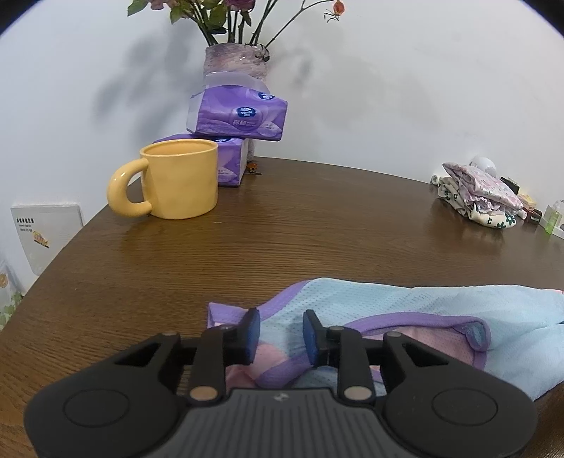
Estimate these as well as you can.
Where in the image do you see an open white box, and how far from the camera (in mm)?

I don't see any open white box in this image.

Point to the yellow mug, then give the depth in mm.

(176, 180), 259 mm

